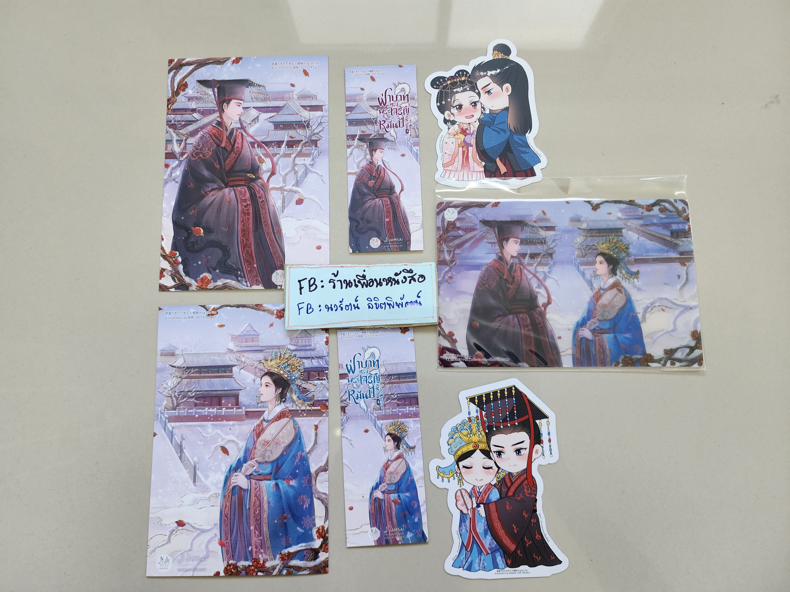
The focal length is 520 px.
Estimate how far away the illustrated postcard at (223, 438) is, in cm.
30.7
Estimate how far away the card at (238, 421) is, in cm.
30.7
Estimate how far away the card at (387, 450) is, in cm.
30.4
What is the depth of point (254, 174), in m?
0.327
